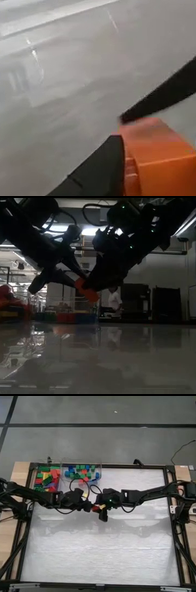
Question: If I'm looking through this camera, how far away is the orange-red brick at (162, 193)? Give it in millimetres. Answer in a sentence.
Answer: Measured from the camera, the orange-red brick at (162, 193) is 89 mm away.

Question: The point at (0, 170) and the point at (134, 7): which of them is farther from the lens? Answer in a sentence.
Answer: Of the point at (0, 170) and the point at (134, 7), the more remote from the camera is the point at (134, 7).

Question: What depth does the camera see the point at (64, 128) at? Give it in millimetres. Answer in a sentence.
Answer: Looking through the camera, the point at (64, 128) is about 210 mm away.

